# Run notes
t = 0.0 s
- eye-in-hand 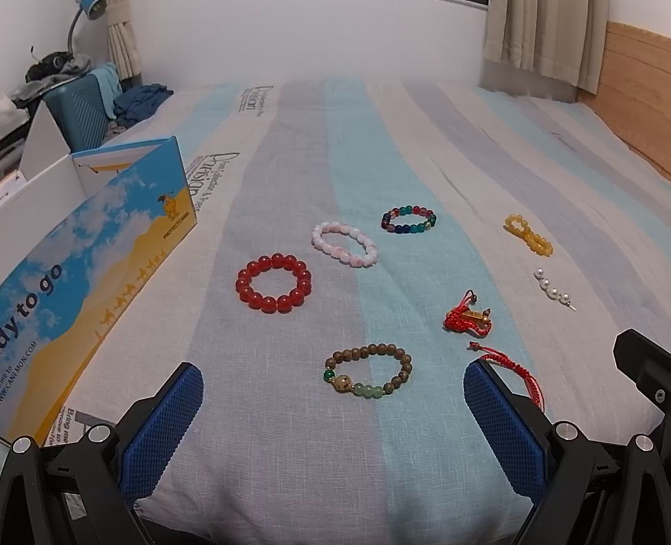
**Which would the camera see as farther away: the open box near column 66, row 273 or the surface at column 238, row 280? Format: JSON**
{"answer": "surface at column 238, row 280"}

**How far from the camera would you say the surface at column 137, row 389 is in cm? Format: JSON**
{"answer_cm": 21.2}

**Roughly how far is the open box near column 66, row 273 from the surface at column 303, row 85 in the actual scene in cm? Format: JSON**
{"answer_cm": 107.4}

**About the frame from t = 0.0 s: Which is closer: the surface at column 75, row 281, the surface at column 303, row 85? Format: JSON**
{"answer": "surface at column 75, row 281"}

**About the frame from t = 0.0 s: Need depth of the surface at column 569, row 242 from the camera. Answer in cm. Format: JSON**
{"answer_cm": 37.8}

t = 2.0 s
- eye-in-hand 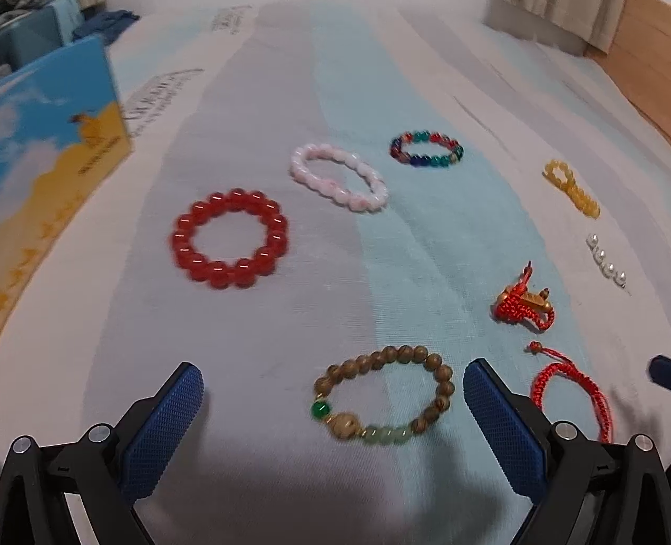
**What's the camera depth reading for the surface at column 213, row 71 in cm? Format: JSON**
{"answer_cm": 41.3}

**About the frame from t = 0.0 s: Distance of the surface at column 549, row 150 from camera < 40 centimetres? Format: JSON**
{"answer": false}

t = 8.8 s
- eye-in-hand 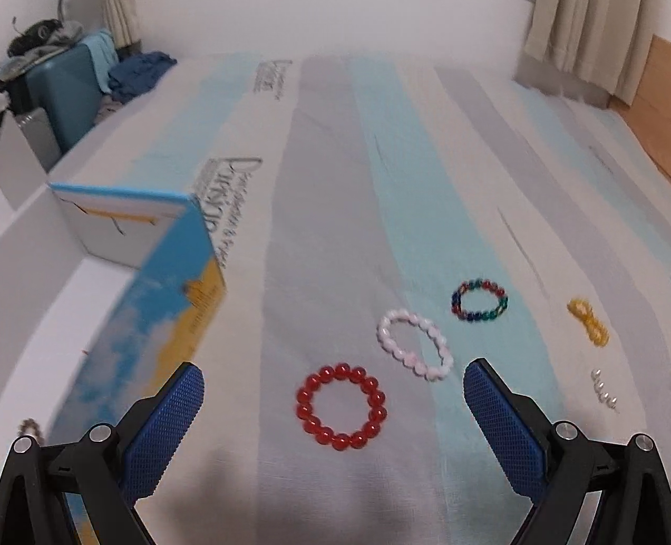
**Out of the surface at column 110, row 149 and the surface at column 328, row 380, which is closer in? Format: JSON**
{"answer": "surface at column 328, row 380"}

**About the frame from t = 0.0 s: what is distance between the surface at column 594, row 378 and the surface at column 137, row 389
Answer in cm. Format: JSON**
{"answer_cm": 40.2}

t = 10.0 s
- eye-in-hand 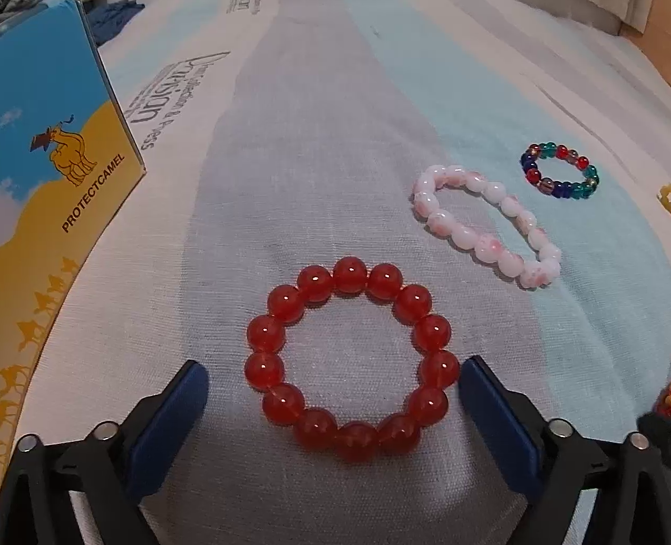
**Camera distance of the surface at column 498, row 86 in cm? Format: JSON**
{"answer_cm": 26.9}

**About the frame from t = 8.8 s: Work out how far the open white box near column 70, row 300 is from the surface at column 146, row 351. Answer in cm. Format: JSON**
{"answer_cm": 20.9}

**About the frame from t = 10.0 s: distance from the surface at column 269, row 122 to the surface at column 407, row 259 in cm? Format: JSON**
{"answer_cm": 14.0}

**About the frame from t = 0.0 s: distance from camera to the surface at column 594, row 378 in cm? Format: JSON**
{"answer_cm": 22.2}

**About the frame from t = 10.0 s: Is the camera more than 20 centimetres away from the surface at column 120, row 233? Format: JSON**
{"answer": false}

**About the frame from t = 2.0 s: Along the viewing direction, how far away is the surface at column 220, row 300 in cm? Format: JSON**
{"answer_cm": 16.3}

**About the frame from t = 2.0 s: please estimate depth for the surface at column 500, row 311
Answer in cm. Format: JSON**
{"answer_cm": 17.0}

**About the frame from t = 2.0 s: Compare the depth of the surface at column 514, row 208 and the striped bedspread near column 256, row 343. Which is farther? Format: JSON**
{"answer": "surface at column 514, row 208"}

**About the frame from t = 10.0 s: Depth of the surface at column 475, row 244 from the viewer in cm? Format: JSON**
{"answer_cm": 13.4}

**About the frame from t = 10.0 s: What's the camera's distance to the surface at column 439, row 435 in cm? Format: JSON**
{"answer_cm": 9.5}

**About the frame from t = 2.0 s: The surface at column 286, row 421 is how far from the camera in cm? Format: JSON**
{"answer_cm": 13.0}

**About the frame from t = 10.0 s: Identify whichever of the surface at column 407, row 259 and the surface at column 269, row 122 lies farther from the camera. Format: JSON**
{"answer": "surface at column 269, row 122"}

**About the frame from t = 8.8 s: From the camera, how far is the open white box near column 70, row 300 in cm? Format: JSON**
{"answer_cm": 29.3}

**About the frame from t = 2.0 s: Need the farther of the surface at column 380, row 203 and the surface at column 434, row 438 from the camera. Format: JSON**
{"answer": "surface at column 380, row 203"}

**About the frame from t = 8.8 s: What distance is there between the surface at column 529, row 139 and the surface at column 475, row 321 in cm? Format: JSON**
{"answer_cm": 66.6}

